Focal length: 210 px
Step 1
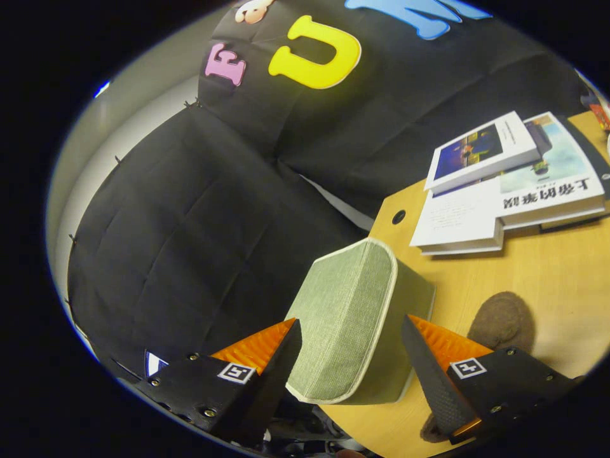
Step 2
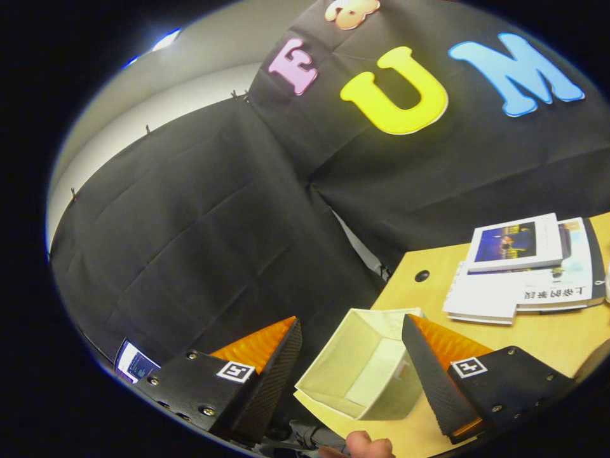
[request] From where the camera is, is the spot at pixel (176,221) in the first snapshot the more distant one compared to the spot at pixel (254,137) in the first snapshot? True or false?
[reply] False
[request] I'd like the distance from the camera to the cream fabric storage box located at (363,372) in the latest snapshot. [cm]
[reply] I'd estimate 38.1 centimeters.
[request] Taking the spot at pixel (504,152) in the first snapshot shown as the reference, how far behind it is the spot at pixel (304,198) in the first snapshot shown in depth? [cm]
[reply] Close to 88.9 centimeters.
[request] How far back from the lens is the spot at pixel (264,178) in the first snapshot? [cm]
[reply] The spot at pixel (264,178) in the first snapshot sits about 103.8 centimeters away.
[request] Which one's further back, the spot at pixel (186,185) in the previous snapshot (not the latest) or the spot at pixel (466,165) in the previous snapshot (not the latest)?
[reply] The more distant is the spot at pixel (186,185) in the previous snapshot (not the latest).
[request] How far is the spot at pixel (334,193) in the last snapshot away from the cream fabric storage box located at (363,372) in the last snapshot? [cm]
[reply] About 86.7 centimeters apart.
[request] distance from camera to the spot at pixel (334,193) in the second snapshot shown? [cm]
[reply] Around 100.1 centimeters.
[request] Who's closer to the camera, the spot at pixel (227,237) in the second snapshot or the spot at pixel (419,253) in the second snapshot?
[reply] The spot at pixel (419,253) in the second snapshot is in front.
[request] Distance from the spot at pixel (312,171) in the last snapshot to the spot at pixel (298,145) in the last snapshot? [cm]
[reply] It's about 17.4 centimeters.
